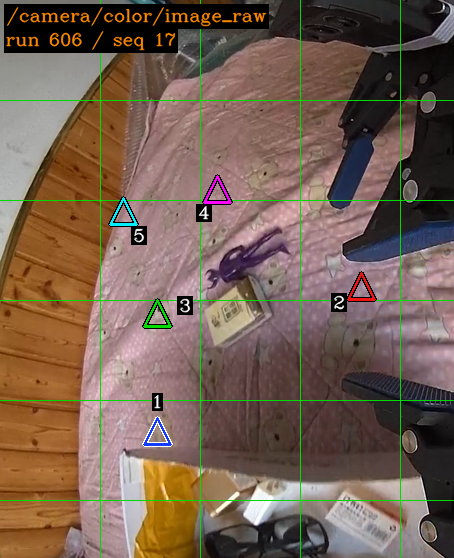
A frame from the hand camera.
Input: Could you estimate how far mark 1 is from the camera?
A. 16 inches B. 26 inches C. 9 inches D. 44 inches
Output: A
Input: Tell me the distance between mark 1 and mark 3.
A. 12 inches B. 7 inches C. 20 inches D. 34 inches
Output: B
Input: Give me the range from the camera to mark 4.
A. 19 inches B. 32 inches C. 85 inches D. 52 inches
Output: A
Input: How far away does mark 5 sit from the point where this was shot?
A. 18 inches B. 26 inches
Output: B
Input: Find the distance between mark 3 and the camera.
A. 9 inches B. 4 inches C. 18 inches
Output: C
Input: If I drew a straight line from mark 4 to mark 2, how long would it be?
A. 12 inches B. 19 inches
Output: A
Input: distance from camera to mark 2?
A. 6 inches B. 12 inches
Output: B
